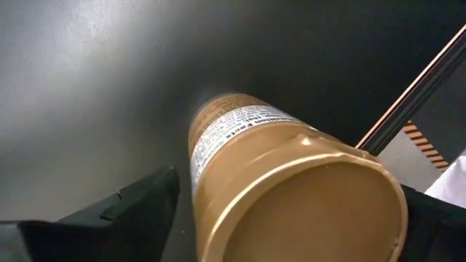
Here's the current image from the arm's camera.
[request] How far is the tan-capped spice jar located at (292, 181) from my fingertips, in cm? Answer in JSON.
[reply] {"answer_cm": 5.3}
